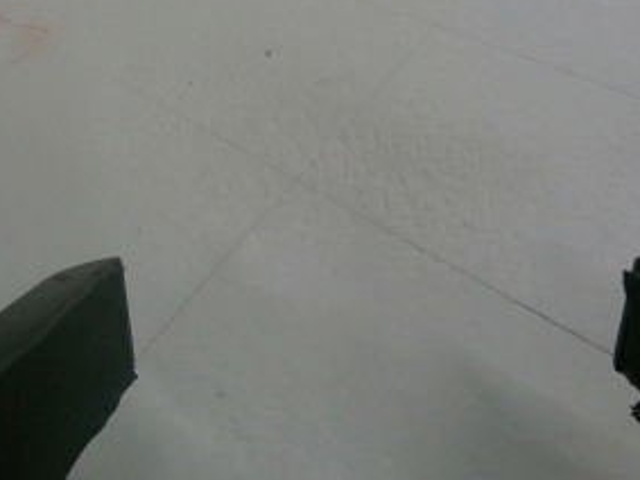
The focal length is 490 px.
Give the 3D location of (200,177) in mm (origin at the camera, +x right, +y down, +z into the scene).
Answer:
(-43, -22, 177)

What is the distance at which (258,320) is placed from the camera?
14.9 centimetres

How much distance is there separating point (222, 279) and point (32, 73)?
0.141 metres

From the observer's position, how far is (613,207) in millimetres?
154

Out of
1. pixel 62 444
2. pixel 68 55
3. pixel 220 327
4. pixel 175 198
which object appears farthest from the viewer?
pixel 68 55

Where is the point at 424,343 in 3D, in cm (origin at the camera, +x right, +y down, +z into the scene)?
(3.0, 3.0, 14.0)

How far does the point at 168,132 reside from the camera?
7.45 inches

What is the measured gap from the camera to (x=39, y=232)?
0.573ft

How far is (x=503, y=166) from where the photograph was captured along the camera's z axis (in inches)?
6.49

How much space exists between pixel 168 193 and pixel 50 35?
118 mm

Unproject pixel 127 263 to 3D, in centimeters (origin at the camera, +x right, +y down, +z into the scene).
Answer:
(-6.4, 0.8, 16.4)

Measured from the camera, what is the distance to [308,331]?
0.145 m

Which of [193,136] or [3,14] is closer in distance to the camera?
[193,136]

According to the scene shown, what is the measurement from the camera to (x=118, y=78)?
0.208 m

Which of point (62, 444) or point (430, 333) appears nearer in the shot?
point (62, 444)

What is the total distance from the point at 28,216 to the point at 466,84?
16.9cm

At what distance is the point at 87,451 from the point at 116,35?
0.579 feet

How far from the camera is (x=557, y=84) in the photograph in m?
0.179

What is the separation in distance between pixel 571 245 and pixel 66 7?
0.806ft

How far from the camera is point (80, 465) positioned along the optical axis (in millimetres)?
135

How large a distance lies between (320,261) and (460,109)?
0.255ft

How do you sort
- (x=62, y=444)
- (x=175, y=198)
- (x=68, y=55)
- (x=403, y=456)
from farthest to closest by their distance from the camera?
(x=68, y=55) → (x=175, y=198) → (x=403, y=456) → (x=62, y=444)

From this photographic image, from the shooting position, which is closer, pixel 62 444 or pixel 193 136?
pixel 62 444
